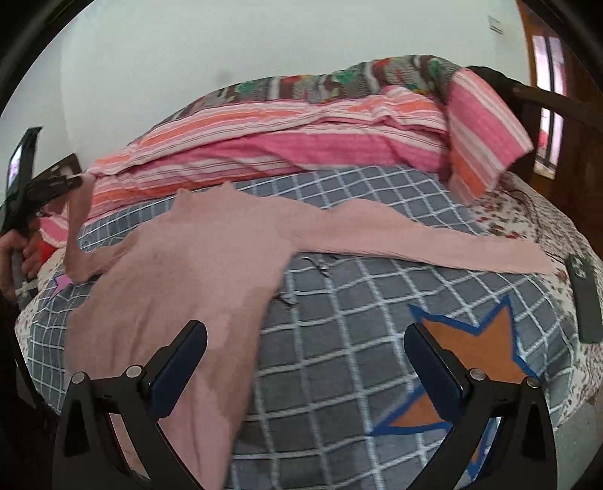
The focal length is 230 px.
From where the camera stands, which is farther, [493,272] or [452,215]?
[452,215]

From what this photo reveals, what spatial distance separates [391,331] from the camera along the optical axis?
0.187 meters

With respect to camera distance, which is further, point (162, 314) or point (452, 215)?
point (452, 215)

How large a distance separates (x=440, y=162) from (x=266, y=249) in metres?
0.441

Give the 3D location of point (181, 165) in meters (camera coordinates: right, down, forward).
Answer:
(-0.308, -0.227, 0.483)

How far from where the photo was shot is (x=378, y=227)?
29.4cm

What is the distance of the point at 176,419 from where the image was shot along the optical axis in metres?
0.142

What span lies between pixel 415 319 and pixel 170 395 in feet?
0.651

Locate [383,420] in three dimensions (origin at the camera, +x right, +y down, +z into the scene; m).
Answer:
(0.061, 0.129, 0.143)

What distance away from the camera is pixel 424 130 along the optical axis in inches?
16.69

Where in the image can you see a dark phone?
[583,302]

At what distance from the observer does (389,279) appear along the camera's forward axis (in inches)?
9.38

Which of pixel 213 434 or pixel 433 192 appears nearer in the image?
pixel 213 434

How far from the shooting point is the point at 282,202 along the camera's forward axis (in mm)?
412

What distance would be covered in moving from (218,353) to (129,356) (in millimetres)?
119

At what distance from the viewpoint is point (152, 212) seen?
45.2 cm

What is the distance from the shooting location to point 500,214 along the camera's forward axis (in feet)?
1.064

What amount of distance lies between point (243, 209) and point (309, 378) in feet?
1.072
